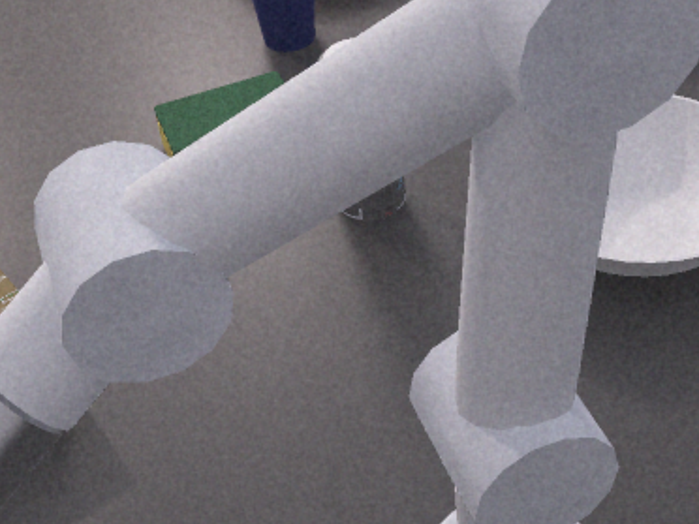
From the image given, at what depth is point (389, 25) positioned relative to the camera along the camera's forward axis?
16.46 inches

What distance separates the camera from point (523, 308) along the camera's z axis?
472 millimetres

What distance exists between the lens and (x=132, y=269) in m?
0.454

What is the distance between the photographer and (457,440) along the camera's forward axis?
53.5 cm

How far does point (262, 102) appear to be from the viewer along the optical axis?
44.7 cm

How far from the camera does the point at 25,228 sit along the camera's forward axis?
925 millimetres
